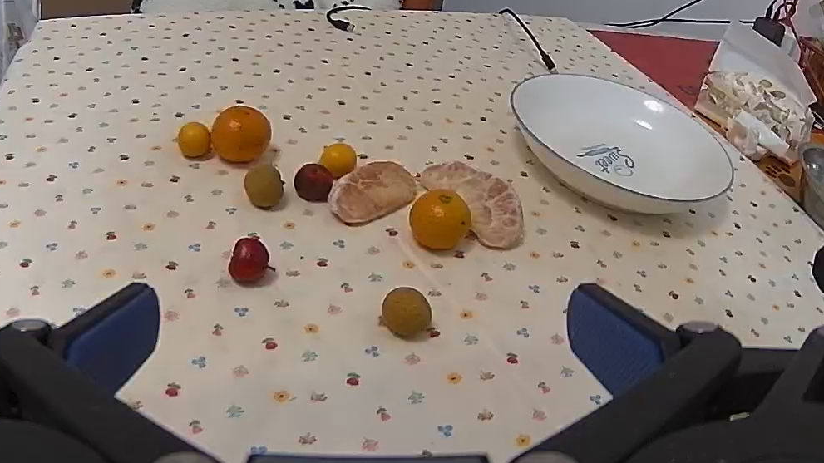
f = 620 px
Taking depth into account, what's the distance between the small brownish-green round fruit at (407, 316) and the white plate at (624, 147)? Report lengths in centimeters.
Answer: 32.4 cm.
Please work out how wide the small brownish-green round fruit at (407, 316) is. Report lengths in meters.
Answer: 0.027 m.
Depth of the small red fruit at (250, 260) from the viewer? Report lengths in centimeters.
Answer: 33.6 cm.
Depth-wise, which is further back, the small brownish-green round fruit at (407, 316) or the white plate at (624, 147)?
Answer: The white plate.
